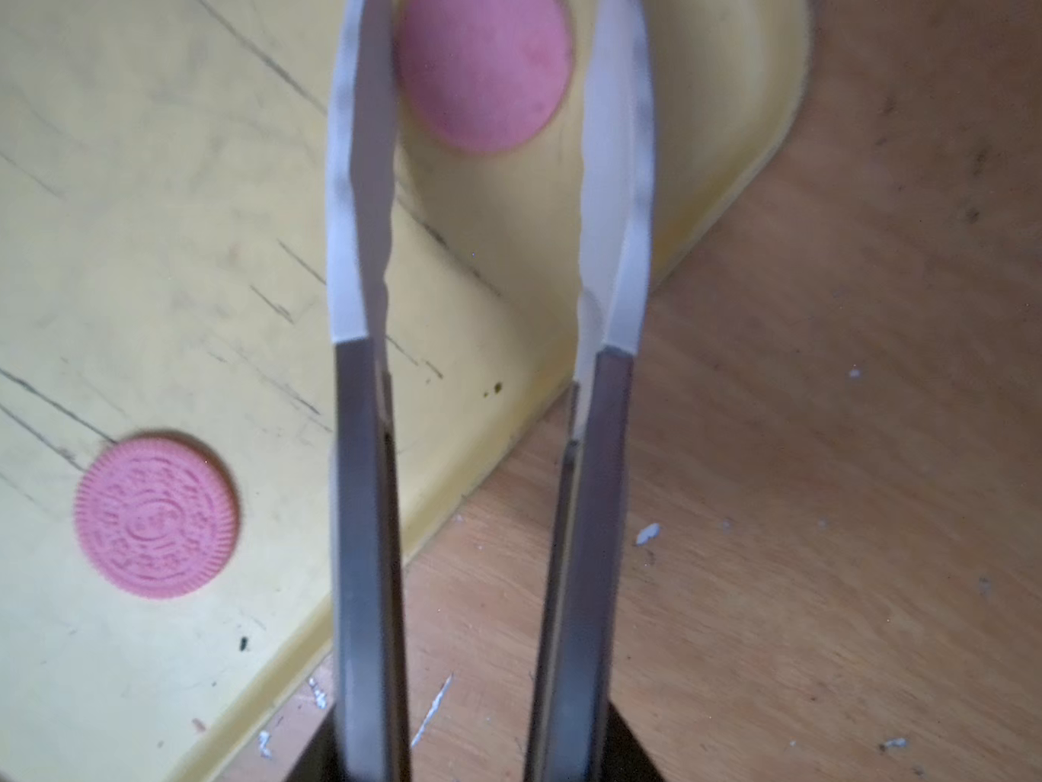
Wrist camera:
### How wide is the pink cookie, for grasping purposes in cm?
4.3 centimetres.

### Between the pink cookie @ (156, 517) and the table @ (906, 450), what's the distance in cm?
21.5 centimetres.

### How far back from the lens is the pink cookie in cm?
14.0 centimetres.

